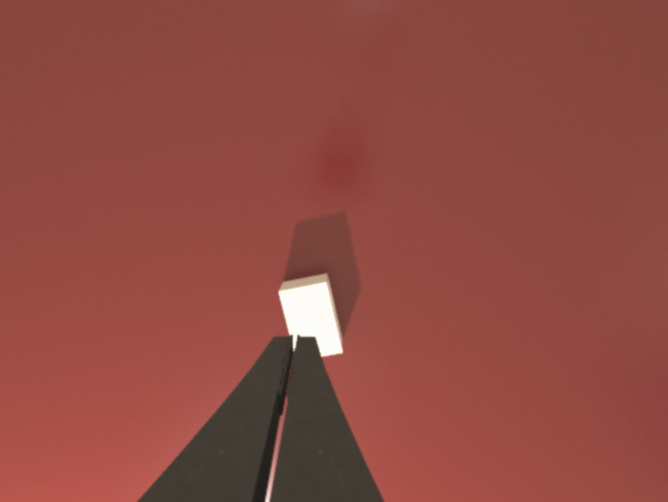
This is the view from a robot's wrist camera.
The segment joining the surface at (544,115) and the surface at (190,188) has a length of 0.306 m.
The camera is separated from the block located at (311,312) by 0.360 m.
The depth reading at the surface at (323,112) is 0.341 m.
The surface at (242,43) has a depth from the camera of 0.328 m.
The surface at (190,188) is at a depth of 0.359 m.
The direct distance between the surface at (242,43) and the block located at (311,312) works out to 0.231 m.
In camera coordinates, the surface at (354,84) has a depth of 0.335 m.
